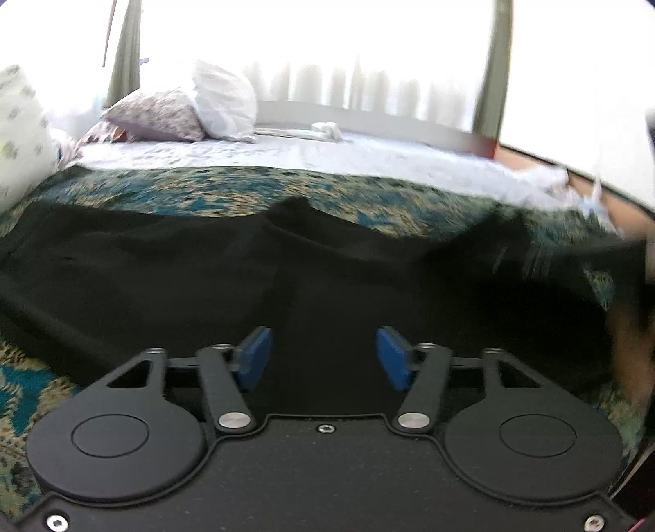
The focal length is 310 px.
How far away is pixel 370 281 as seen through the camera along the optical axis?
0.264 m

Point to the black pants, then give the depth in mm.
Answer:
(163, 269), 230 mm

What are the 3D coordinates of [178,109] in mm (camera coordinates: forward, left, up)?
(907, 526, 533)

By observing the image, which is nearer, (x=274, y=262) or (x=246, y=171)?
(x=274, y=262)

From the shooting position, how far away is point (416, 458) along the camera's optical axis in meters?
0.049

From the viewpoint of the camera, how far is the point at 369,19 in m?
1.311

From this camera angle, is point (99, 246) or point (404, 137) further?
point (404, 137)

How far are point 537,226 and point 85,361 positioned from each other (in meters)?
0.746

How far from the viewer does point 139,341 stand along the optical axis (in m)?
0.162

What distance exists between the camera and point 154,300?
0.643 ft

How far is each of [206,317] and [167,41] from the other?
1824 millimetres

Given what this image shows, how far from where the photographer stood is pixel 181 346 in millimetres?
167

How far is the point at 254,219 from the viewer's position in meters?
0.310

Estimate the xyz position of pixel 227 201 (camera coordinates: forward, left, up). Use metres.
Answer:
(0.413, 0.139, 0.080)

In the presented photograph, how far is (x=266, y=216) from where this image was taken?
315mm

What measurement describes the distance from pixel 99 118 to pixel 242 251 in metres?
1.670

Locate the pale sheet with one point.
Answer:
[327,155]

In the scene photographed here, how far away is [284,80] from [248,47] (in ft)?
0.957

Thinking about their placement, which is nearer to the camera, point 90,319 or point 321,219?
point 90,319
